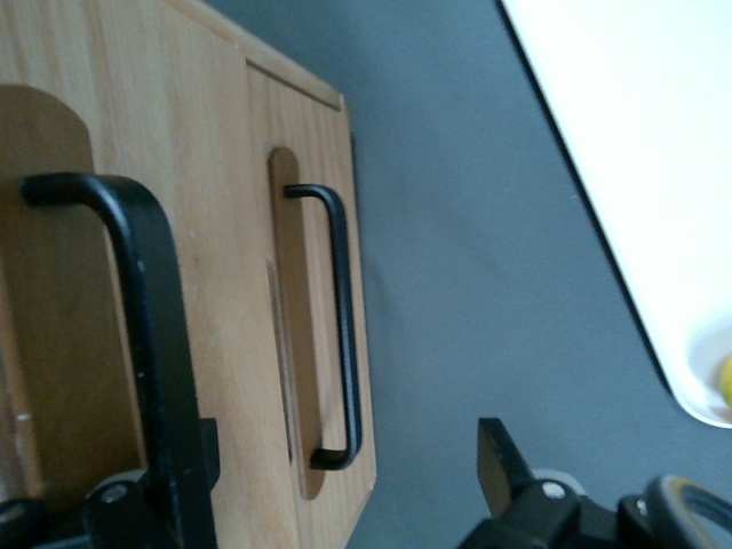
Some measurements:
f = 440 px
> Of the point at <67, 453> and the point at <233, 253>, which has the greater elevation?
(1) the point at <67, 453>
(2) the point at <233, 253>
1
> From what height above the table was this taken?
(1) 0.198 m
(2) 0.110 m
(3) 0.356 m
3
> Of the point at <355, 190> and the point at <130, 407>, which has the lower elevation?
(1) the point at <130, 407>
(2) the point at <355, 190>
2
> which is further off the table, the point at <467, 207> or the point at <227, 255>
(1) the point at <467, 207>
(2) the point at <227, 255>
2
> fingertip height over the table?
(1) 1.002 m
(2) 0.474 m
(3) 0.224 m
3
